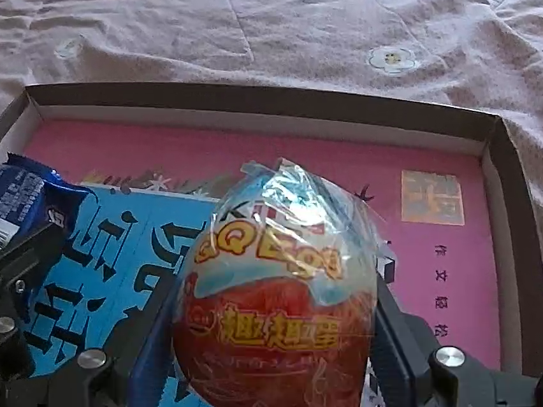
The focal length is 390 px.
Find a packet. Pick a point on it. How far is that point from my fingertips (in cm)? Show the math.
Where the fingertips would meet: pixel (275, 288), depth ≈ 12.9 cm
Packet: pixel (274, 314), depth ≈ 8.0 cm
Forward = object depth - fingertip depth = 8.0 - 12.9 = -4.9 cm
Right of the fingertips ≈ -0.1 cm
Down from the fingertips ≈ -0.8 cm
Distance = sqrt(forward^2 + right^2 + down^2) = sqrt((-4.9)^2 + (-0.1)^2 + (-0.8)^2) = 5.0 cm
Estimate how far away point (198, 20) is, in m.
0.308
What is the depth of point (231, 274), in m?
0.085
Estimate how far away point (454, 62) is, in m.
0.245
